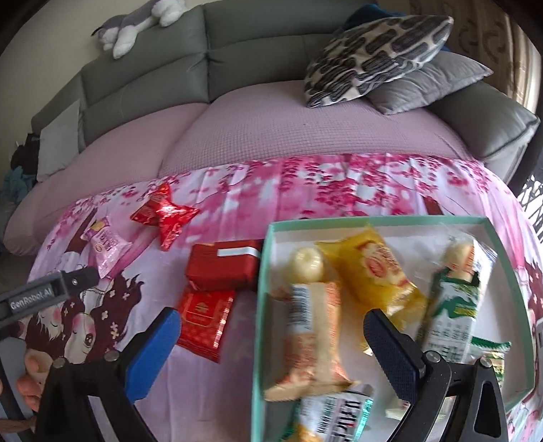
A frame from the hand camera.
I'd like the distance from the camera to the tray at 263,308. roughly 16.7 centimeters
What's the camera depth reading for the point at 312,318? roughly 13.9 centimeters
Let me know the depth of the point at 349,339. roughly 15.9 centimeters
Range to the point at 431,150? roughly 33.9 centimeters
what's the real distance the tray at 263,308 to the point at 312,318 roughly 4.5 centimeters
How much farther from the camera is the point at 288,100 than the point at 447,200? roughly 24.4 centimeters
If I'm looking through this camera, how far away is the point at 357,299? roughly 15.7 centimeters
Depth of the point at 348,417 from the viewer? roughly 9.8 centimeters
